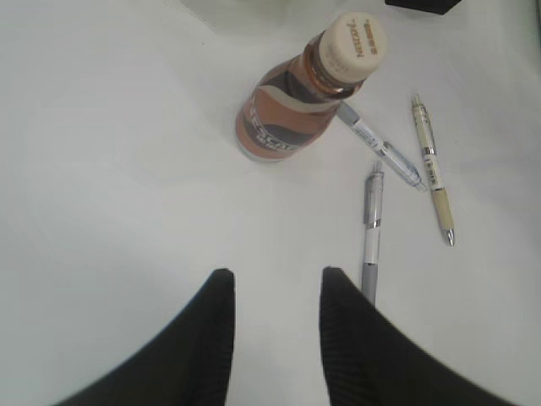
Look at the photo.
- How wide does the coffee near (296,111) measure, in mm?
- Close to 47mm.
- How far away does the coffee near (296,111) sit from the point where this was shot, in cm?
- It's roughly 26cm from the lens.
